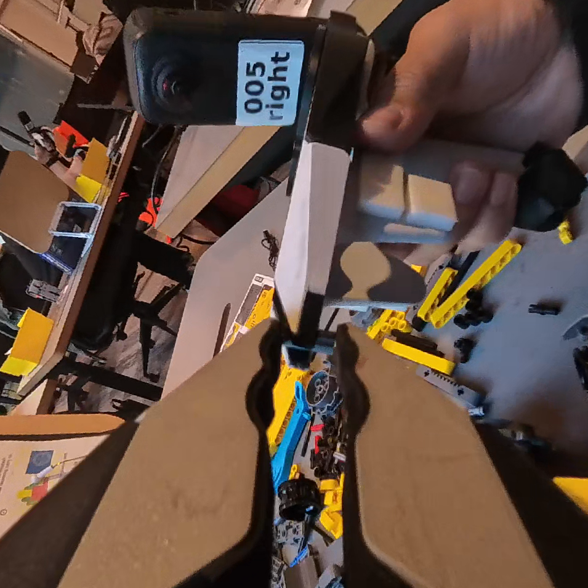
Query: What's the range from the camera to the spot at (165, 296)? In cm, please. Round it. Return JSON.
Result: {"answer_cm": 298}
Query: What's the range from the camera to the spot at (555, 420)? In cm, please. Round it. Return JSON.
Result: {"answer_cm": 24}
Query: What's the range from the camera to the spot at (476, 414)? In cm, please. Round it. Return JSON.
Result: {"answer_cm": 27}
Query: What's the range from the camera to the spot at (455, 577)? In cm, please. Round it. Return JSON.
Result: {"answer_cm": 6}
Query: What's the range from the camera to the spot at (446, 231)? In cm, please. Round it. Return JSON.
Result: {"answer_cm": 17}
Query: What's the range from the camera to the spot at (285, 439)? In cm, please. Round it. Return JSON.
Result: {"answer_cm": 41}
